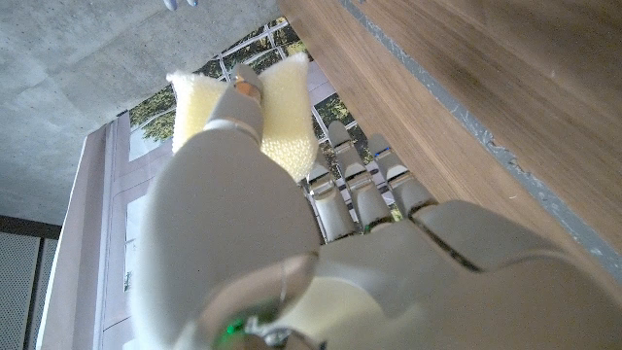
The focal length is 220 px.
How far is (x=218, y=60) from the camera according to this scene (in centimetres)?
81.7

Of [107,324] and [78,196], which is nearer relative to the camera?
[107,324]

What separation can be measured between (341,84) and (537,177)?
0.436m

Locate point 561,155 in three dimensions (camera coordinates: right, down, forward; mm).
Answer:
(189, -17, 161)

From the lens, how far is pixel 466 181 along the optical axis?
0.887 ft

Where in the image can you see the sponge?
(277, 108)

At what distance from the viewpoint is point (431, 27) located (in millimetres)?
218

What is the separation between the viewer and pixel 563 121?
0.494 feet

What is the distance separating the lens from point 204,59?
2.815 ft

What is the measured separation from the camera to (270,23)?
825 mm

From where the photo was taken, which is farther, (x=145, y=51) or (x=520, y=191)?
(x=145, y=51)

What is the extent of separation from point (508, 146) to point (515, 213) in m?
0.072

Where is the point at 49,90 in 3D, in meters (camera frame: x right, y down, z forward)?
(-0.918, -0.293, 0.773)

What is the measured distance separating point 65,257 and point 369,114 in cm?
84.7

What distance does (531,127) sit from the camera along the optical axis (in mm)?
172

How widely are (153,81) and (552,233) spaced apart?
1133mm

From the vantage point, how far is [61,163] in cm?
99.0

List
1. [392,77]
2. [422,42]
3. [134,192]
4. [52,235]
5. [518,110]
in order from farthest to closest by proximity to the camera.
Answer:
[52,235] → [134,192] → [392,77] → [422,42] → [518,110]
